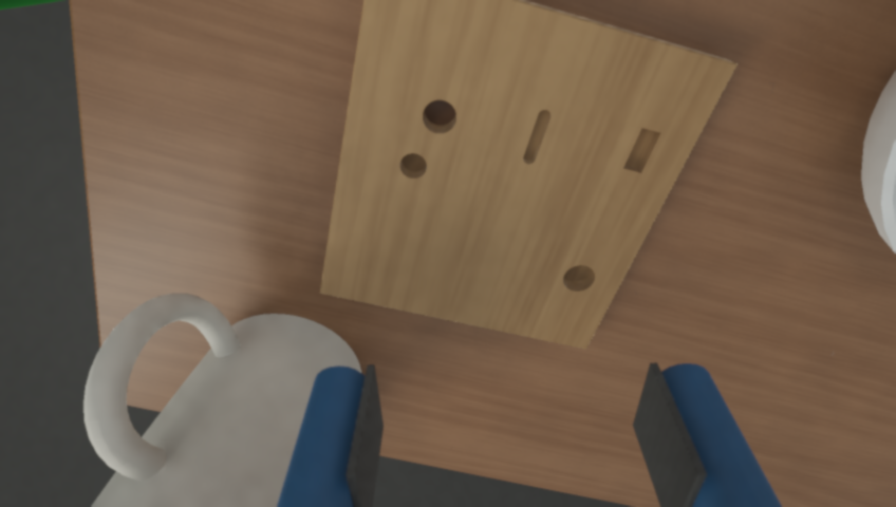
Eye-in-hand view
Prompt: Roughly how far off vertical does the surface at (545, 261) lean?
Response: 90 degrees

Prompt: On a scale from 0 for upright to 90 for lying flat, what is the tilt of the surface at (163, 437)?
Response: 4 degrees

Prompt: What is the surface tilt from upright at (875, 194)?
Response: 9 degrees

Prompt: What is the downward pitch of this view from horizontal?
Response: 59 degrees

